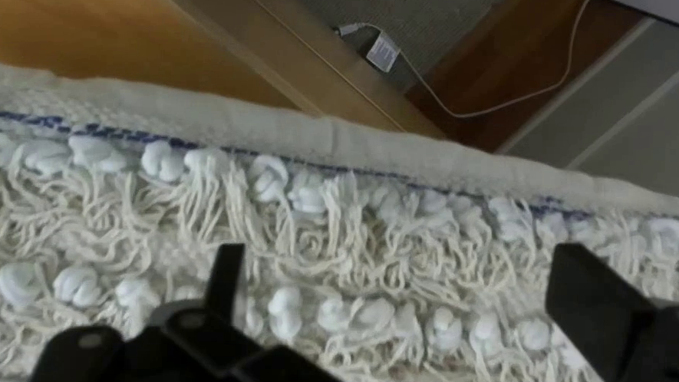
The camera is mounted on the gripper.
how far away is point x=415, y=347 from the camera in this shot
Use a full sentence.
Seen from the camera, point x=415, y=347 lies at a depth of 8.6 in.

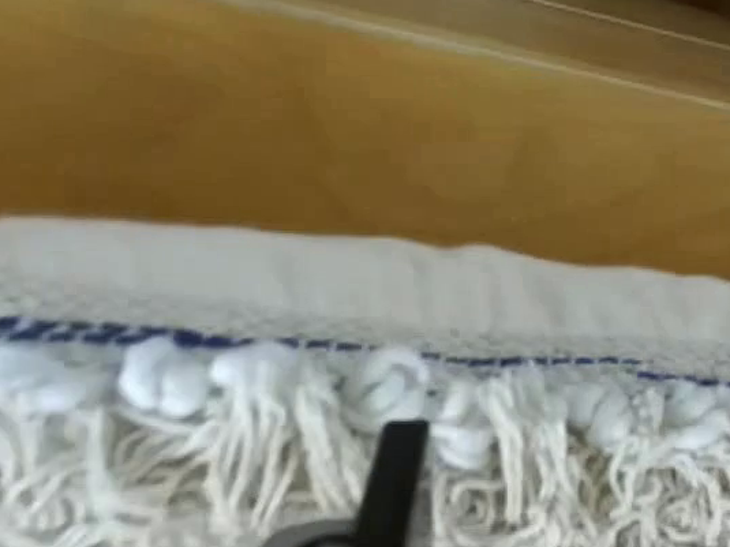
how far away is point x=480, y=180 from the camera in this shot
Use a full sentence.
Seen from the camera, point x=480, y=180 lies at a depth of 10.9 in.

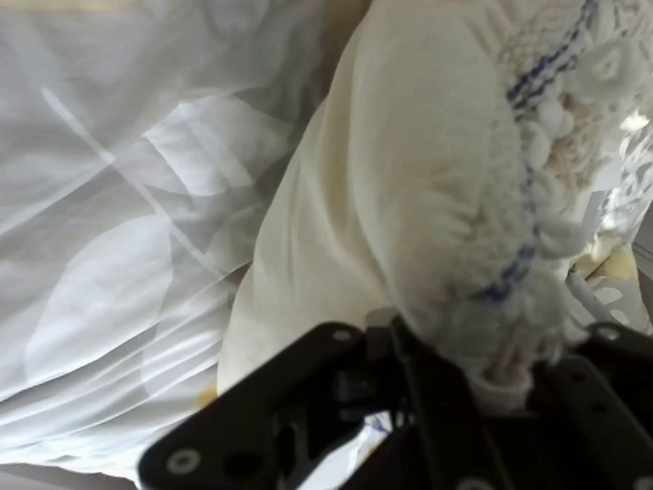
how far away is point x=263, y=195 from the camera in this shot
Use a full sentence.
Seen from the camera, point x=263, y=195 lies at a depth of 16.2 in.

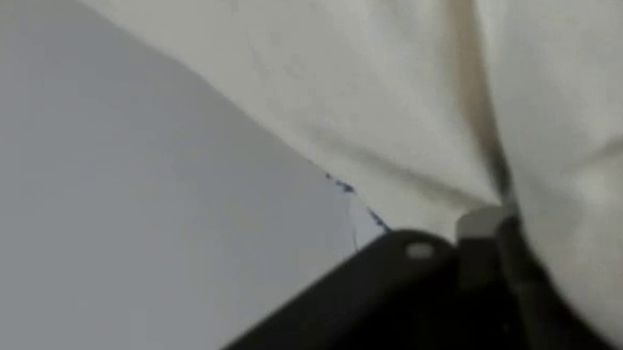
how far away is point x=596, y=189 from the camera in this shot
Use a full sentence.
Seen from the camera, point x=596, y=189 lies at a depth of 3.9 in.

